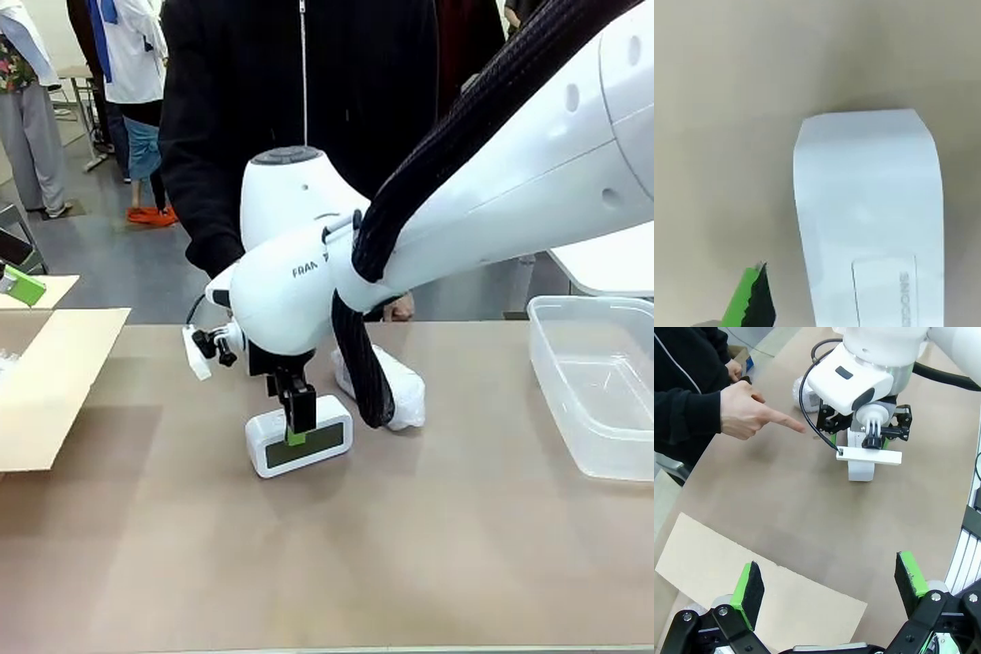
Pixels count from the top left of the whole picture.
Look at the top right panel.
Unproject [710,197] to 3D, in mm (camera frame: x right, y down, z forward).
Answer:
(-54, 17, 216)

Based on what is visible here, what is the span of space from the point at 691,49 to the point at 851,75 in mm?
75

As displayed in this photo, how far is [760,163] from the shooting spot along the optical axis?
20.8cm

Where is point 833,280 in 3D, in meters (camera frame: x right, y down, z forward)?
(0.005, 0.039, 0.143)

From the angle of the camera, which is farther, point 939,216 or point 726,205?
point 726,205

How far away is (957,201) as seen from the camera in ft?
0.673

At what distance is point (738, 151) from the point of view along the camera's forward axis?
0.679ft

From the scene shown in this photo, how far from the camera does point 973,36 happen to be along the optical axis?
0.179 metres

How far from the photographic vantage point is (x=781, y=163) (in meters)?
0.206

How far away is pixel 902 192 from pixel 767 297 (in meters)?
0.056

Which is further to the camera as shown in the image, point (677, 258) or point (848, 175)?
point (677, 258)

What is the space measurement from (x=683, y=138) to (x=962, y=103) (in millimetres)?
132

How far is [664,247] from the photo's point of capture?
229mm

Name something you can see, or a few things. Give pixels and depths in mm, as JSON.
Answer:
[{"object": "clock", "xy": [870, 263], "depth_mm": 140}]

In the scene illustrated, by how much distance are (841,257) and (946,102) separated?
91 millimetres

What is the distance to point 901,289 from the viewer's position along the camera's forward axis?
0.466ft

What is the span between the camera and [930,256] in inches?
5.43

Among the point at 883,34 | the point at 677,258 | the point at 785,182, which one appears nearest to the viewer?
the point at 883,34
